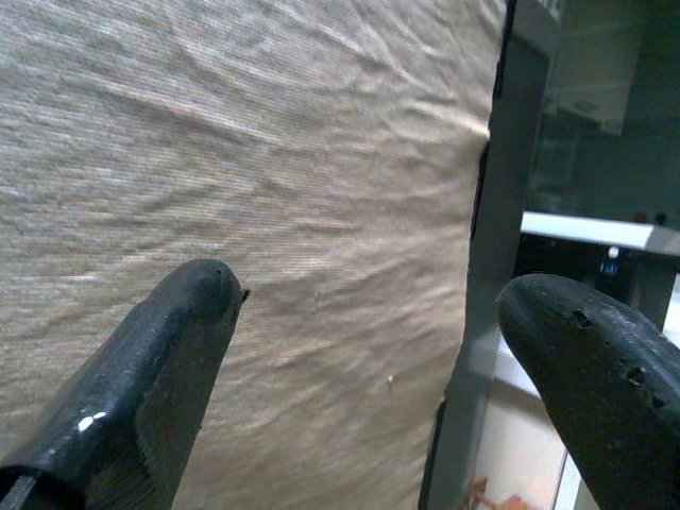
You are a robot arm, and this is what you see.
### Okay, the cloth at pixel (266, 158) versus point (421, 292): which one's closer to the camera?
The cloth at pixel (266, 158)

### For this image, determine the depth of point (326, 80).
About 202 mm

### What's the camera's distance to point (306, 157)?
About 201 mm

